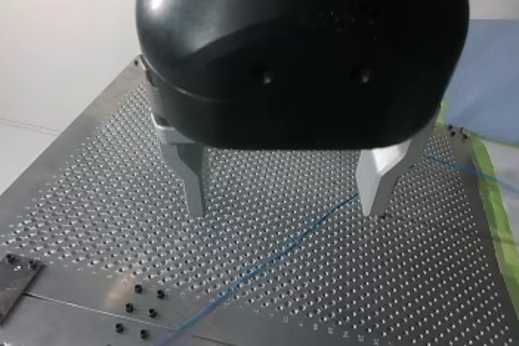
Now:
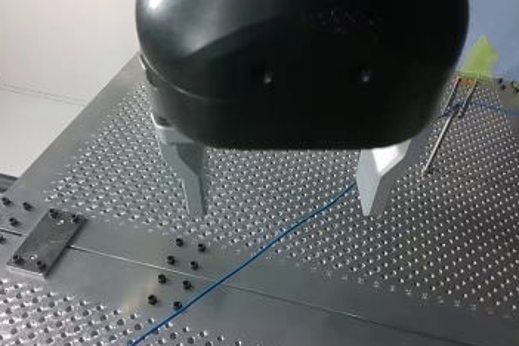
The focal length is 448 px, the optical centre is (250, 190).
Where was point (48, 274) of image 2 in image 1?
[2, 323]
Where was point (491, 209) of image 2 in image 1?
[439, 254]
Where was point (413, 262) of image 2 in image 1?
[366, 307]
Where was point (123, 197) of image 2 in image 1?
[82, 241]
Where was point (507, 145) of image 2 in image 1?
[456, 191]
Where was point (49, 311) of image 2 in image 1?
out of view
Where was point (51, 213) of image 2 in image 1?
[7, 258]
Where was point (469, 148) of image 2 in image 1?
[420, 194]
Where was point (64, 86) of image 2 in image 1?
[27, 113]
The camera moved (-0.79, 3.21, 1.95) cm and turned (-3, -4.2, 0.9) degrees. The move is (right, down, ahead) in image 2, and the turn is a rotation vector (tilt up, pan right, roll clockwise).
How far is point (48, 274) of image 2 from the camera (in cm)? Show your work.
In image 1: (2, 323)
Lens distortion: small
Without the rotation = (2, 323) rotated by (3, 4.2, -0.9) degrees = (48, 297)
Parallax in y = 297 − 274 = 23 px
Pixels from centre = 297 − 190 = 107 px
Depth = (focal length × move down − pixels from centre × move ahead) ÷ parallax = (448 × 3.21 − 107 × 1.95) ÷ 23 = (1438.08 − 208.65) ÷ 23 = 1229.43 ÷ 23 = 53.5 cm
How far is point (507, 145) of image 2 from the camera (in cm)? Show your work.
In image 1: (456, 191)
Lens distortion: small
Without the rotation = (456, 191) rotated by (3, 4.2, -0.9) degrees = (497, 163)
Parallax in y = 163 − 145 = 18 px
Pixels from centre = 163 − 190 = -27 px
Depth = (focal length × move down − pixels from centre × move ahead) ÷ parallax = (448 × 3.21 − (-27) × 1.95) ÷ 18 = (1438.08 − (-52.65)) ÷ 18 = 1490.73 ÷ 18 = 82.8 cm
